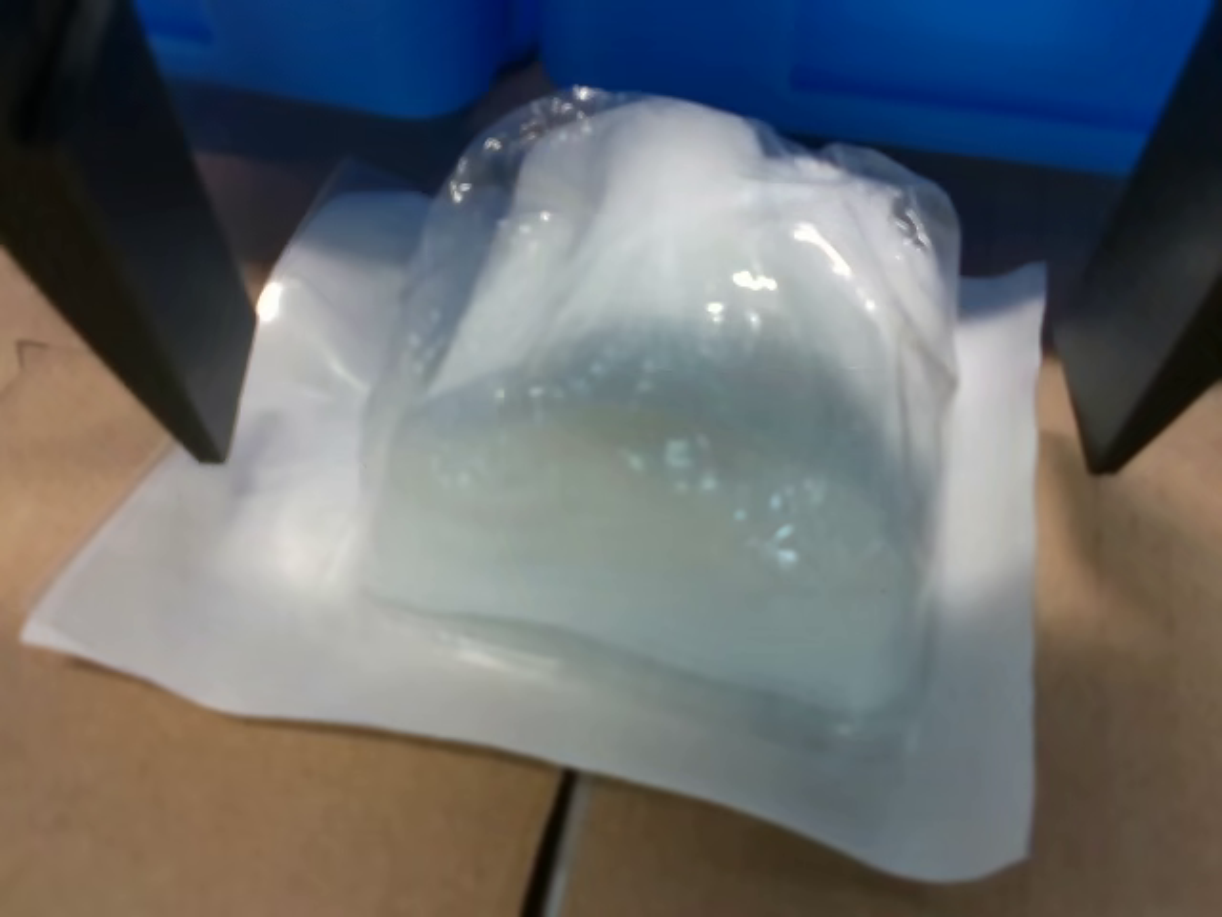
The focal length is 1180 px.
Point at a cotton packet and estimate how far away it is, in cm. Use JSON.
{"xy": [650, 442], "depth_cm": 9.1}
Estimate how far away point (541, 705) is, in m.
0.102
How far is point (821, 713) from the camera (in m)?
0.100
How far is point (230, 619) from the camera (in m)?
0.108
